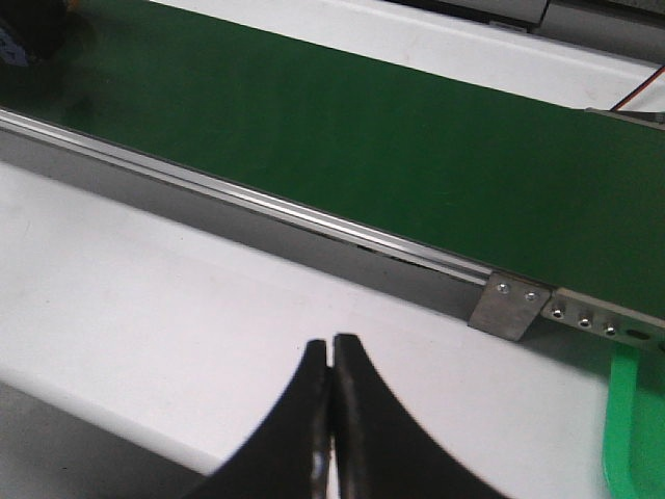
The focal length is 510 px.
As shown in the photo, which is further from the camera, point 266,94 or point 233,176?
point 266,94

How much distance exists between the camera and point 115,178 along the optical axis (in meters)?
0.388

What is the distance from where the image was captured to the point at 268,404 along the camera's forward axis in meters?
0.312

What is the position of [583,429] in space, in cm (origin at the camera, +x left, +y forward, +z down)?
(-15.1, 30.7, 11.4)

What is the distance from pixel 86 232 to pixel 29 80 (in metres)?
0.114

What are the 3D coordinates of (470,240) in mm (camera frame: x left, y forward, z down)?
(-82, 297, 2)

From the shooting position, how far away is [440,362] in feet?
1.077

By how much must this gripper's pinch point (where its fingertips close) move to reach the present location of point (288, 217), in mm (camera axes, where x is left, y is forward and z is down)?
(29, 203, -44)

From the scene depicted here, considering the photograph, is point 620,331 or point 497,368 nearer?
point 620,331

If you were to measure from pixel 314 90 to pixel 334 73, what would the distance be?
0.023 meters

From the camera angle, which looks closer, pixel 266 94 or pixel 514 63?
pixel 266 94

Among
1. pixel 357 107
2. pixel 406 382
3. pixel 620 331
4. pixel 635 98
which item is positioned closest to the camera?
pixel 620 331

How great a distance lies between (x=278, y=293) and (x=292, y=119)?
0.120 metres

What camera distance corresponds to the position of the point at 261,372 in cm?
32.3

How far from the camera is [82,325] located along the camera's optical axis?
1.107 ft

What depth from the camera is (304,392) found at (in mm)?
87

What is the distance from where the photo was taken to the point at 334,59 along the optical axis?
38.4 centimetres

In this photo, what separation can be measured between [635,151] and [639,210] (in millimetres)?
49

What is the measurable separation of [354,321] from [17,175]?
0.290 m

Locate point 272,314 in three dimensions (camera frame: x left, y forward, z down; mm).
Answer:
(38, 345, 52)

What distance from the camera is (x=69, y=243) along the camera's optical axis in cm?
37.2

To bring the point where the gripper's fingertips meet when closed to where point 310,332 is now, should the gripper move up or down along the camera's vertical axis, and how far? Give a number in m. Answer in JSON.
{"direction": "down", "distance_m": 0.031}

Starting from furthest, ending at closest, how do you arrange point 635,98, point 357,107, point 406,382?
point 635,98
point 357,107
point 406,382

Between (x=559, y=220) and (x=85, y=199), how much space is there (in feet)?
1.103

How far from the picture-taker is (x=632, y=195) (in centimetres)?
31.5

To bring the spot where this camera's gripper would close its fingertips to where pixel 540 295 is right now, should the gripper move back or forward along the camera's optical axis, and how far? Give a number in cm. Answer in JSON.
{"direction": "forward", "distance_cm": 16.9}

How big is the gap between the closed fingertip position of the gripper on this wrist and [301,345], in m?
0.220
